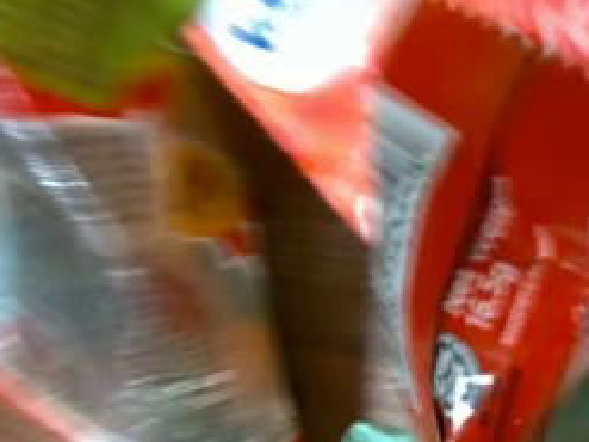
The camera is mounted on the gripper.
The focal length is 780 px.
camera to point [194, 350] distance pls Roughly 134mm.
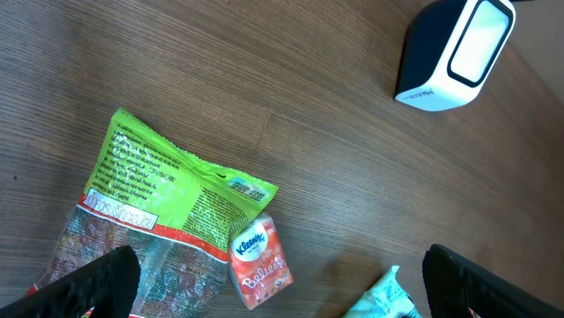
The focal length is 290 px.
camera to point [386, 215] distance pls Roughly 377mm.
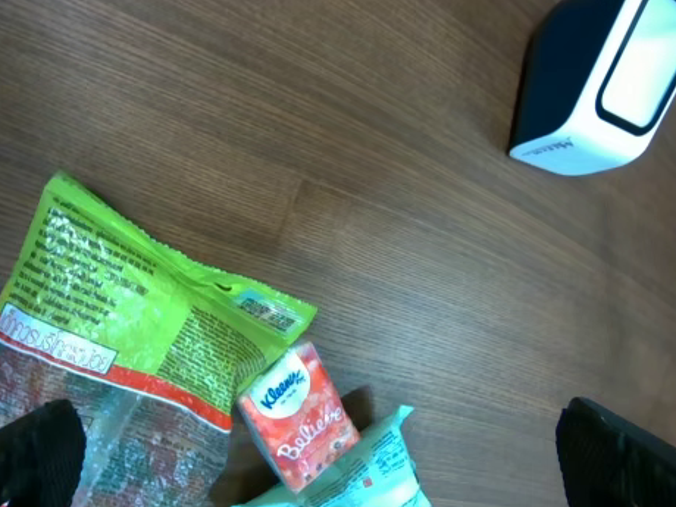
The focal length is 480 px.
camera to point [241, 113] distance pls Roughly 262mm.
